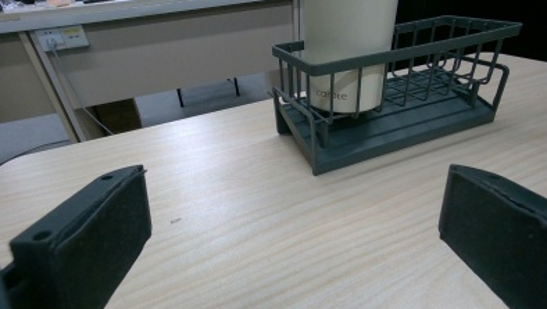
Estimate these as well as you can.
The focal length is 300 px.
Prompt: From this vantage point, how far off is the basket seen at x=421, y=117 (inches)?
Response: Around 12.9 in

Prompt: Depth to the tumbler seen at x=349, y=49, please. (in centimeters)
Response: Around 25.2 cm

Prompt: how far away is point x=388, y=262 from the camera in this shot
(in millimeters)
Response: Around 200 mm

